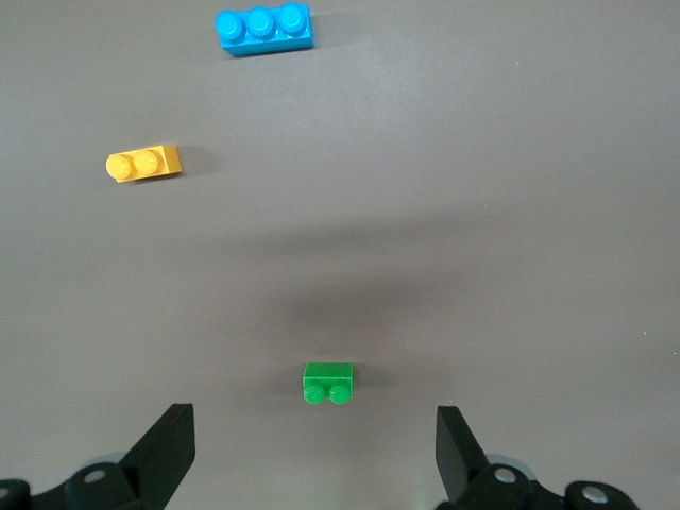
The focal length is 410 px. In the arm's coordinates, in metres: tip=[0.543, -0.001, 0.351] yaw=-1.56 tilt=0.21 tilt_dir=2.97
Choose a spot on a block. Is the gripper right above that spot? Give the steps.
Block: at (258, 31)
Where the gripper would land: (344, 227)
Gap right in the picture: about -0.080 m
Gap up in the picture: about 0.210 m
Picture right, in the arm's axes = (cos(yaw), sin(yaw)) = (cos(-1.56), sin(-1.56)) = (0.011, -1.000)
Picture up, in the arm's axes = (-sin(yaw), cos(yaw)) = (1.000, 0.011)
Move = gap right * picture right + gap up * picture up = -0.080 * (0.011, -1.000) + 0.210 * (1.000, 0.011) = (0.209, 0.082) m
Target = tip + move = (0.543, -0.001) + (0.209, 0.082) = (0.752, 0.081) m
Length of the move = sqrt(0.209^2 + 0.082^2) = 0.225 m
Lined up (within 0.02 m)? 0.225 >= 0.02, so no
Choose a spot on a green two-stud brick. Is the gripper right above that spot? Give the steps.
Green two-stud brick: at (324, 379)
Where the gripper would land: (344, 227)
Gap right in the picture: about -0.028 m
Gap up in the picture: about -0.186 m
Picture right, in the arm's axes = (cos(yaw), sin(yaw)) = (cos(-1.56), sin(-1.56)) = (0.011, -1.000)
Picture up, in the arm's axes = (-sin(yaw), cos(yaw)) = (1.000, 0.011)
Move = gap right * picture right + gap up * picture up = -0.028 * (0.011, -1.000) + (-0.186) * (1.000, 0.011) = (-0.186, 0.026) m
Target = tip + move = (0.543, -0.001) + (-0.186, 0.026) = (0.357, 0.025) m
Length of the move = sqrt((-0.186)^2 + 0.026^2) = 0.188 m
Lined up (within 0.02 m)? 0.188 >= 0.02, so no
